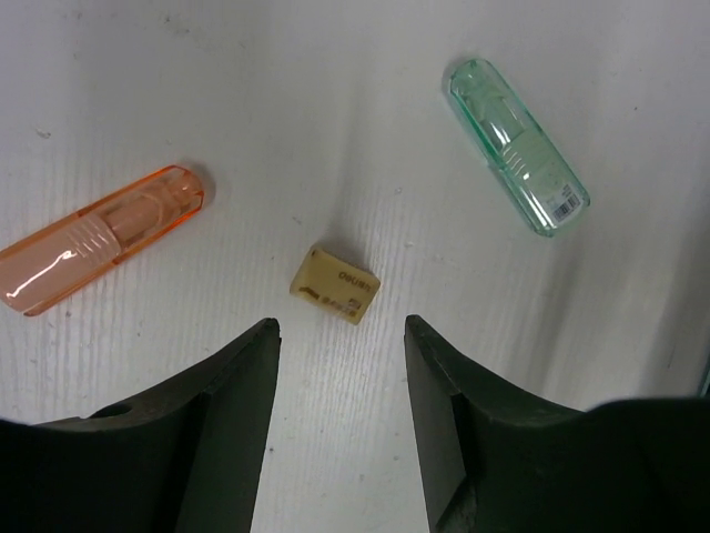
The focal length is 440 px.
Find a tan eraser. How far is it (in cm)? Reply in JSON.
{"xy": [335, 284], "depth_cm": 18.3}
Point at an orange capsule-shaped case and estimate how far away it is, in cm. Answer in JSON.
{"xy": [100, 239], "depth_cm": 16.2}
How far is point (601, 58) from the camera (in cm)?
19.0
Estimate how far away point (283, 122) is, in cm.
17.5
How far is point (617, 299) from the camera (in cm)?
22.0
